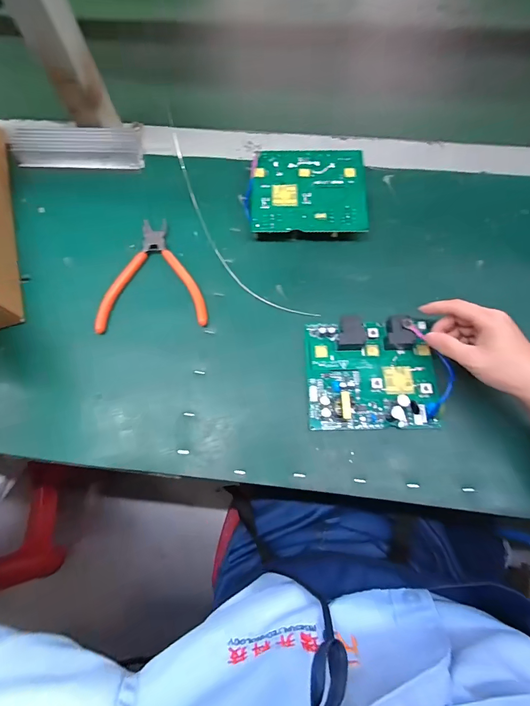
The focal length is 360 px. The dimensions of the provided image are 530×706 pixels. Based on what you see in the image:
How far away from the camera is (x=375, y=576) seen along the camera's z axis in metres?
0.266

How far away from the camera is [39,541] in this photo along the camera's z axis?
913 mm

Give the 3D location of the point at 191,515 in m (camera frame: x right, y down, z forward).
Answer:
(-0.231, 0.512, 1.130)

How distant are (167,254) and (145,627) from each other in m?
1.098

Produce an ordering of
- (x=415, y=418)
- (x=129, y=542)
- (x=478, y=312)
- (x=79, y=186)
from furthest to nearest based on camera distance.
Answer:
(x=129, y=542) → (x=79, y=186) → (x=415, y=418) → (x=478, y=312)

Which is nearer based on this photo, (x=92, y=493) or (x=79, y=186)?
(x=79, y=186)

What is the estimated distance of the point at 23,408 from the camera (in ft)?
1.232

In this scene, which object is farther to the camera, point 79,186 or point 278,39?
point 278,39

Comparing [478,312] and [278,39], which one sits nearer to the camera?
[478,312]

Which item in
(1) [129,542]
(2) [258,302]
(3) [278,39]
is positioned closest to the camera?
(2) [258,302]

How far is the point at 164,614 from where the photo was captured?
40.76 inches

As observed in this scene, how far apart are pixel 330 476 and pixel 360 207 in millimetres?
296

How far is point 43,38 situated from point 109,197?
6.09 inches

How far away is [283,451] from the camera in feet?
1.169

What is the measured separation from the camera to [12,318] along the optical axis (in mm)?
389

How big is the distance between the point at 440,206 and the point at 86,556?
1.222m

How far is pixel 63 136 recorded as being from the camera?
1.460 feet

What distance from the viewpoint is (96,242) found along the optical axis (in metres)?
0.438

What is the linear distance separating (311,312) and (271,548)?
289mm

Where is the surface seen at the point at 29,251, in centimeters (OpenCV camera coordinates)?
(-28.5, -12.3, 43.2)

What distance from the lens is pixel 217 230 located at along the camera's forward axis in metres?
0.434

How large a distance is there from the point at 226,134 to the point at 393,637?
1.835ft

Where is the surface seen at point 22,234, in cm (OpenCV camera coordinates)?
(-29.9, -14.7, 44.1)
